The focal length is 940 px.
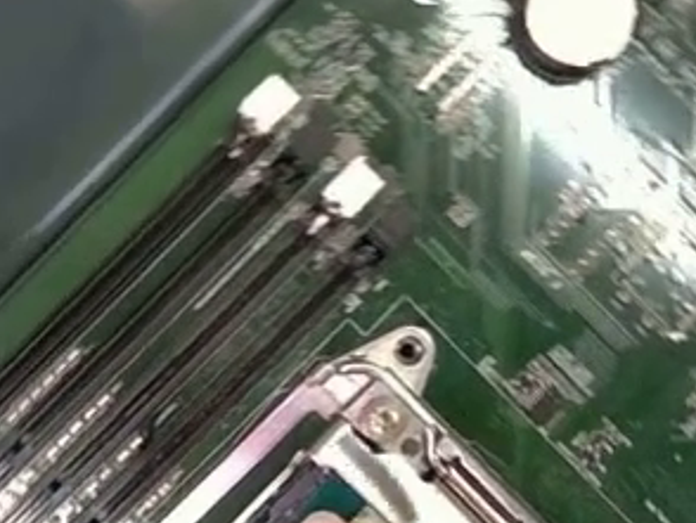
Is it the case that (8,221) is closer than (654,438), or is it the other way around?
(8,221)

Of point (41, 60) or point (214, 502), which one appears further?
point (214, 502)

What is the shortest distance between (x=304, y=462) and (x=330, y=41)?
8.0cm

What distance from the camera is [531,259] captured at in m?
0.183

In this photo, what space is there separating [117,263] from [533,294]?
0.260 ft

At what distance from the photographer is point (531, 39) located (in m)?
0.179

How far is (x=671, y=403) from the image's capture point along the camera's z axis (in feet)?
0.603

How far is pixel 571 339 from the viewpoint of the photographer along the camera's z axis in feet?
0.600

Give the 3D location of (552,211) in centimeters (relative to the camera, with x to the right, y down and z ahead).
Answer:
(3.8, -0.9, 18.4)

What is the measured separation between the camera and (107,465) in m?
0.174

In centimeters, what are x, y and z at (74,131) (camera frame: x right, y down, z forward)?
(-4.3, -2.0, 14.5)

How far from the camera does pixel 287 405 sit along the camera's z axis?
17.7 cm

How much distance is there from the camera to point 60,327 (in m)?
0.174

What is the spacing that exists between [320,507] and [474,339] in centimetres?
4.3

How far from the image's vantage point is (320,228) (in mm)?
175

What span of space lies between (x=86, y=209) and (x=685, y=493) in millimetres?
126

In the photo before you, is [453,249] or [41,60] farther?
[453,249]
